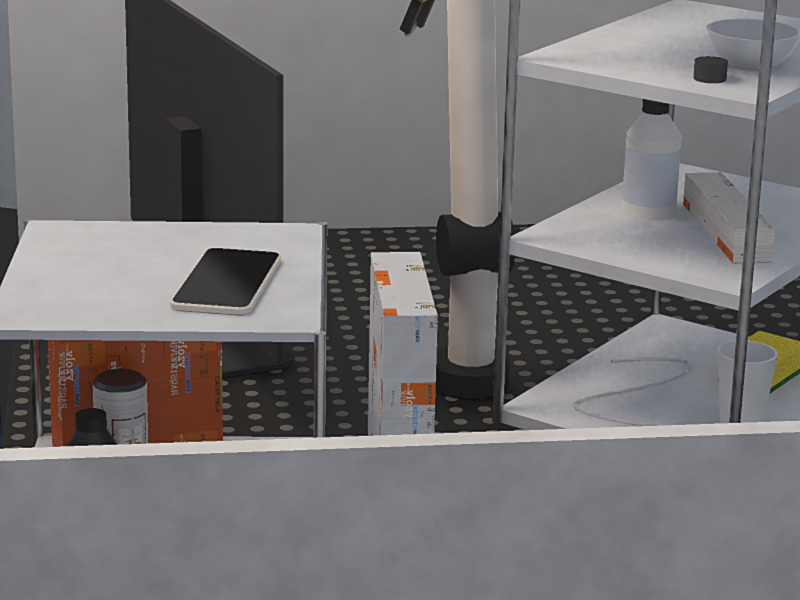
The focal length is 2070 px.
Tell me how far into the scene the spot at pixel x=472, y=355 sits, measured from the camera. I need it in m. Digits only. 2.4
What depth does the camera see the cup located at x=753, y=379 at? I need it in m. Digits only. 2.2
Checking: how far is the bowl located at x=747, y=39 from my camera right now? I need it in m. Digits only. 2.1
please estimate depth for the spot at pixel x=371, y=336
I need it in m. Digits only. 2.1
